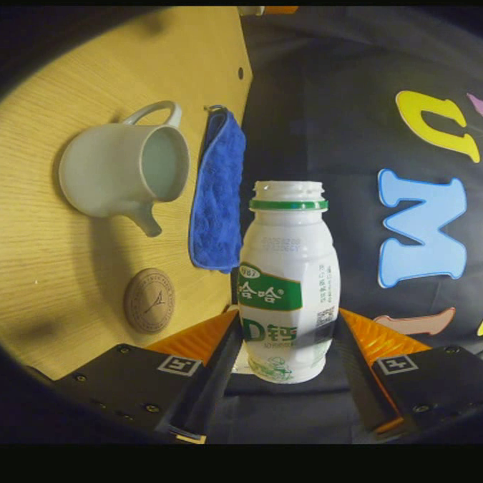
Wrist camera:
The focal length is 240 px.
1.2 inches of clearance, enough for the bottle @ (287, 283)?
Nope
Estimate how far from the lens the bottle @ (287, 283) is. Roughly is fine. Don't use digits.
Four inches
